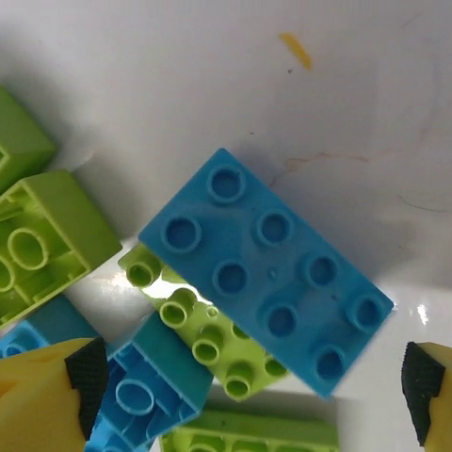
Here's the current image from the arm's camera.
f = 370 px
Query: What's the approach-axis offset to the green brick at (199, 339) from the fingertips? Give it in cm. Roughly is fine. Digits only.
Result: 2
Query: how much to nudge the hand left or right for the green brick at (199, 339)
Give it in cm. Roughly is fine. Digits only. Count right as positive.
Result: -2
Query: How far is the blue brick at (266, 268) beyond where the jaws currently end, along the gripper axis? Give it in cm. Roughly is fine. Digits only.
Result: 1
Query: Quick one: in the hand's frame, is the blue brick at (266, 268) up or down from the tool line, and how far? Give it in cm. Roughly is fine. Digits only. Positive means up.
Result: 2
